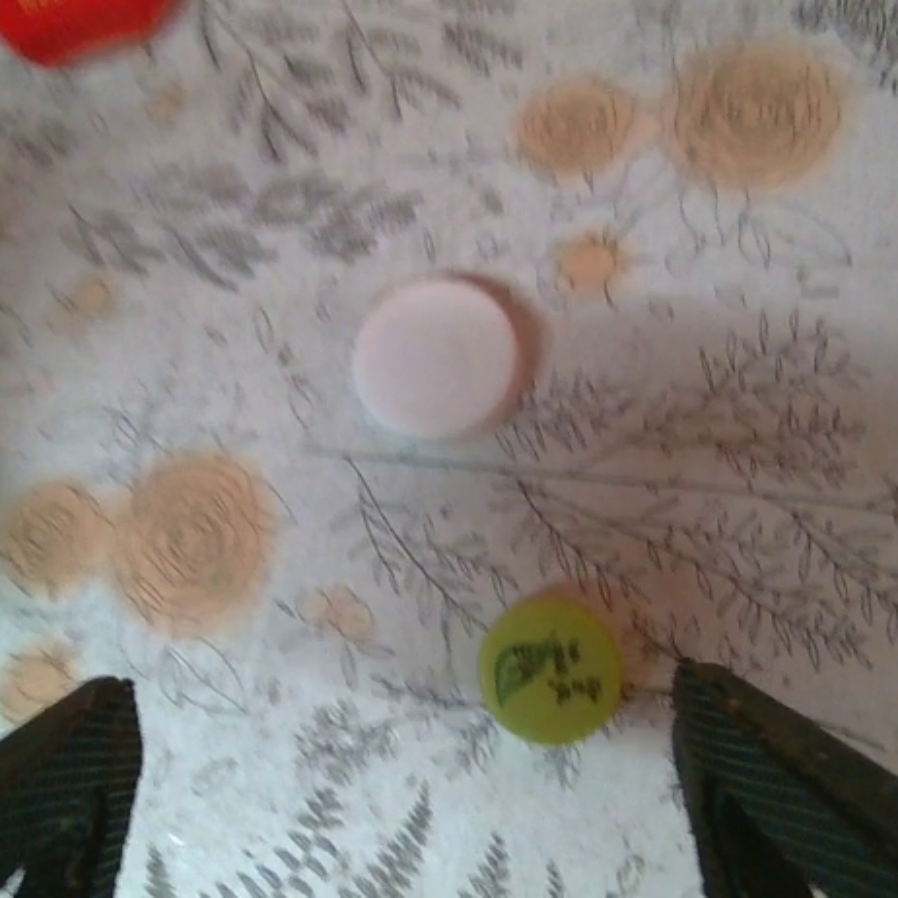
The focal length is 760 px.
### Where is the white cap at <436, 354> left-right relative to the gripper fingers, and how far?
right: 0.8 centimetres

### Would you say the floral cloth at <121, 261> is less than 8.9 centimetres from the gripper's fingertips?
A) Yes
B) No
B)

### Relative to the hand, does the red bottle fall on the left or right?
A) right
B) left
B)

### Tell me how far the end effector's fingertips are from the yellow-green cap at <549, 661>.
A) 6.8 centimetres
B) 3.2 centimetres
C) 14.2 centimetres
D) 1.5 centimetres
A)

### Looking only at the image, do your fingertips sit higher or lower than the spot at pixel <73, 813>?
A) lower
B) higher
B)

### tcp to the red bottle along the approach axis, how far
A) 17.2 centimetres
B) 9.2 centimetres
A)

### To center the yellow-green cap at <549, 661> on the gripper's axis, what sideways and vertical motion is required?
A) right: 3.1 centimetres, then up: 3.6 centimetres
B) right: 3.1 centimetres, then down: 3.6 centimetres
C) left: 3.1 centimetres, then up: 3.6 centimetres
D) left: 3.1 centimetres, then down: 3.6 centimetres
B)

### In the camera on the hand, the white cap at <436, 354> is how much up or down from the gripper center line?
up: 1.3 centimetres

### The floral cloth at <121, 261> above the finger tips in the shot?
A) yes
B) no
A)

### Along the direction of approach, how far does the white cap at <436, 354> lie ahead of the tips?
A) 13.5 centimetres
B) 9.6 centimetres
B)

